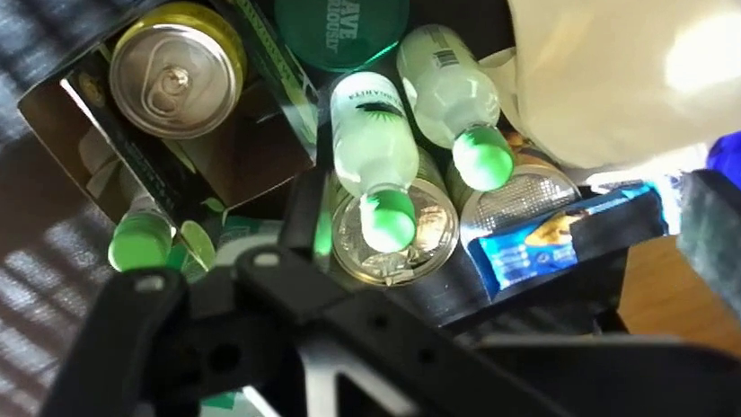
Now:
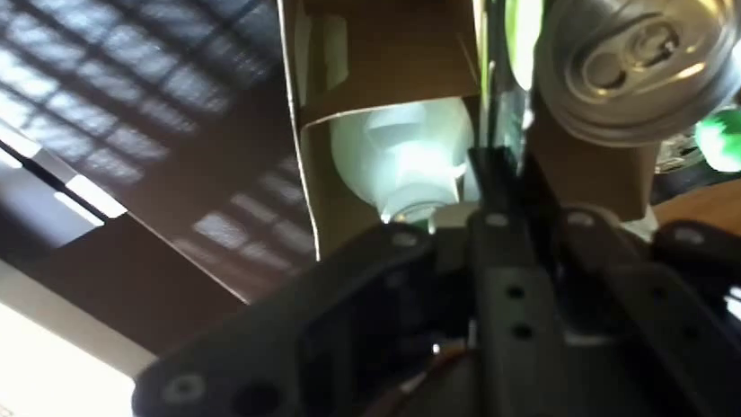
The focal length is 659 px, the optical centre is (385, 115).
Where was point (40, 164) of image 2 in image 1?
out of view
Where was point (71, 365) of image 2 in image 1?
out of view
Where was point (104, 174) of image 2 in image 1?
out of view
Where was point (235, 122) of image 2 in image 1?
out of view
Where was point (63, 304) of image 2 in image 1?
out of view
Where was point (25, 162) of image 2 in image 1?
out of view
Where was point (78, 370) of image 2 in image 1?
out of view
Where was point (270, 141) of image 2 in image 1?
out of view
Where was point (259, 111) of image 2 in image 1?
out of view
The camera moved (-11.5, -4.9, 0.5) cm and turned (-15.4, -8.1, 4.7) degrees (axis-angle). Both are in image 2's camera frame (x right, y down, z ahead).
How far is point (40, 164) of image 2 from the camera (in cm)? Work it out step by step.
Match in image 1: out of view, so can't triangulate
Depth ≈ 90.9 cm
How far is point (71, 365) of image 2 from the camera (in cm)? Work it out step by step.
Match in image 1: out of view, so can't triangulate
Depth ≈ 104.2 cm
